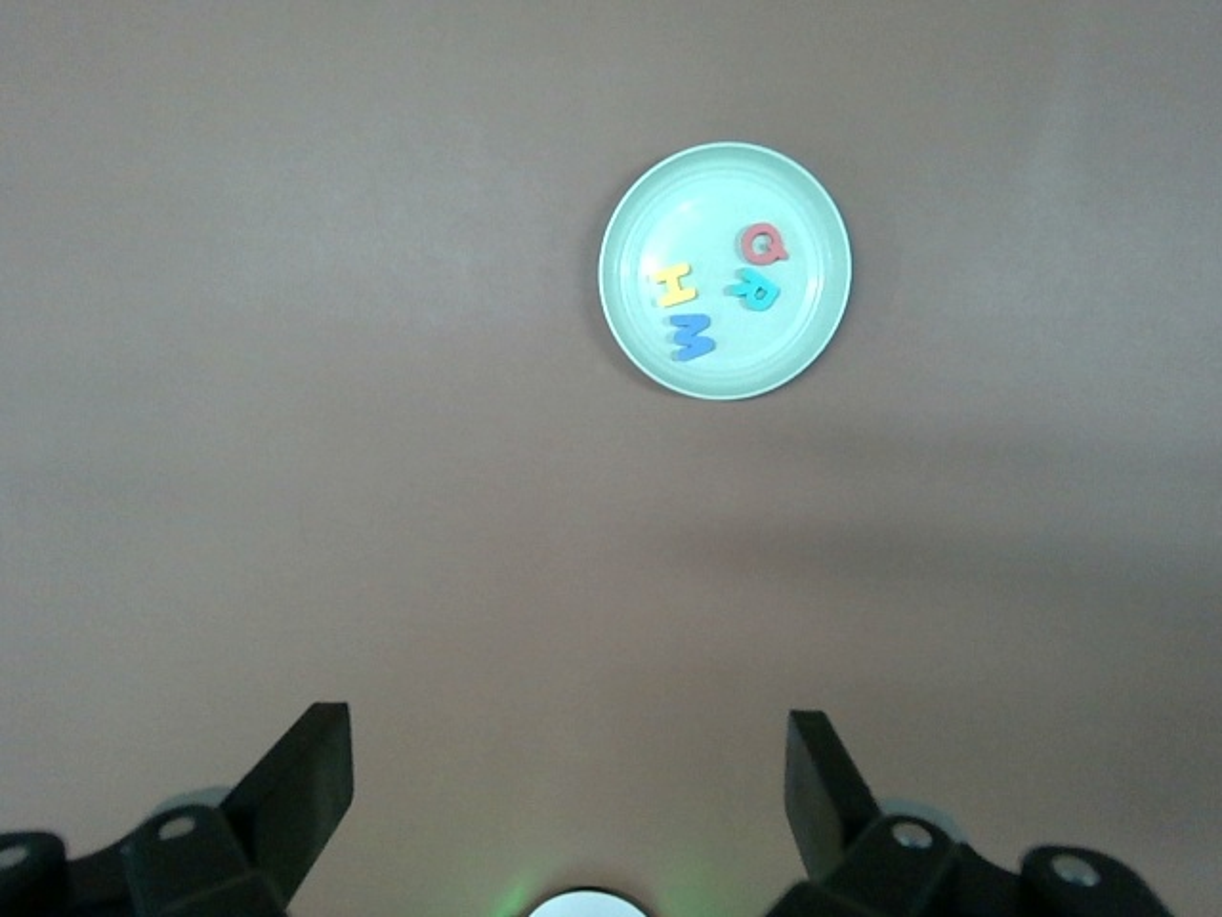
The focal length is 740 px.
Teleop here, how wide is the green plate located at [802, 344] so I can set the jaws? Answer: I'd put it at 20.0 centimetres.
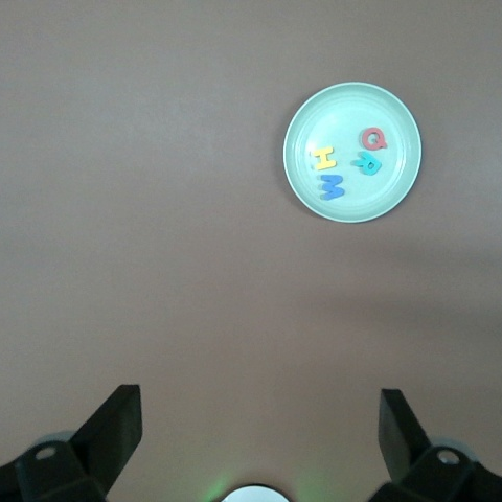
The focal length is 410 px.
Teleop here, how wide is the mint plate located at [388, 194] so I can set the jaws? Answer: I'd put it at 20.0 centimetres.
